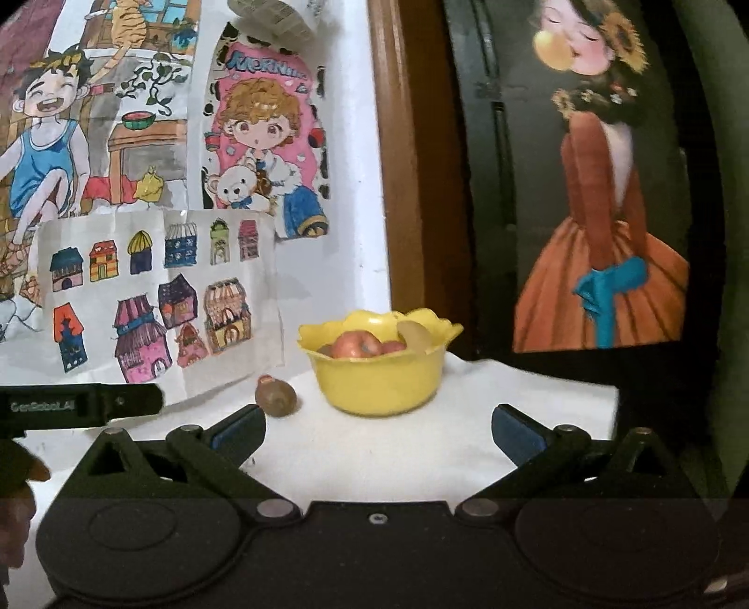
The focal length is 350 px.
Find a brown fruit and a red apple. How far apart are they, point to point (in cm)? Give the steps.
Brown fruit: at (274, 396), depth ≈ 44.2 cm
Red apple: at (355, 343), depth ≈ 43.1 cm
Offset across the image ≈ 13.0 cm
Depth offset = 44.2 - 43.1 = 1.1 cm
Straight-line distance = √(offset across the image² + depth offset²) = √(13.0² + 1.1²) = 13.0 cm
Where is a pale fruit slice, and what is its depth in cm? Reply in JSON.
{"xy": [417, 337], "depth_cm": 50.3}
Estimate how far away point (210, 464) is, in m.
0.068
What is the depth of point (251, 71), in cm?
45.5
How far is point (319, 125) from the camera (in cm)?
59.5
